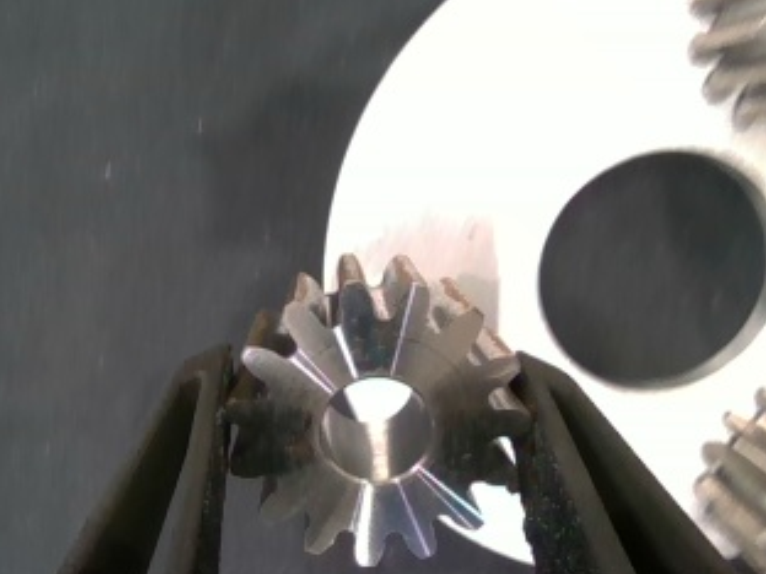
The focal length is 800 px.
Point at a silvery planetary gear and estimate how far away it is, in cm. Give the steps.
Position in the image: (381, 413)
Opposite edges: (297, 513), (467, 304)
Apparent size = √((467 - 297)² + (513 - 304)²) = 269 px
Actual size ≈ 3.9 cm
Depth = focal length × actual size / apparent size = 800 × 3.9 / 269 = 11.6 cm
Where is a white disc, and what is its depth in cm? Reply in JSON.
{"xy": [538, 89], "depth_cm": 15.6}
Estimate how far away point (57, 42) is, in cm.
15.9
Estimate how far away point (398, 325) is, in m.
0.110
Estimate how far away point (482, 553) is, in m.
0.192
